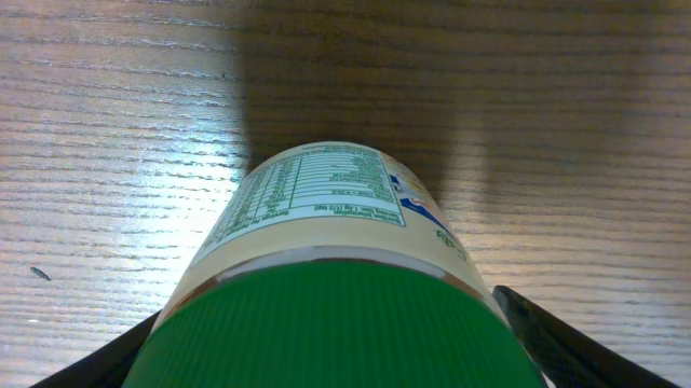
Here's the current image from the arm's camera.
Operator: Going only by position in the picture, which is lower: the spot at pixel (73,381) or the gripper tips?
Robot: The spot at pixel (73,381) is lower in the picture.
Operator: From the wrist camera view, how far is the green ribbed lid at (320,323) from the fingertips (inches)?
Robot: Looks like 2.2in.
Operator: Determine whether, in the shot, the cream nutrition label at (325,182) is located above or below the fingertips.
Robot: In the shot, the cream nutrition label at (325,182) is above the fingertips.
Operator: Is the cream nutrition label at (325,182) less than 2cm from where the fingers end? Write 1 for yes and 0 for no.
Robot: 0
